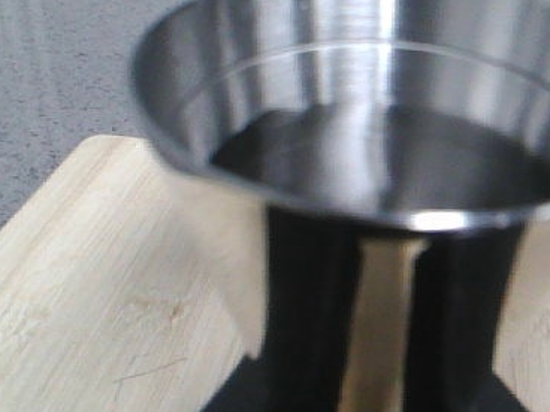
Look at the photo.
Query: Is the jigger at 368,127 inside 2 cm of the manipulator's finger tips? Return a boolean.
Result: false
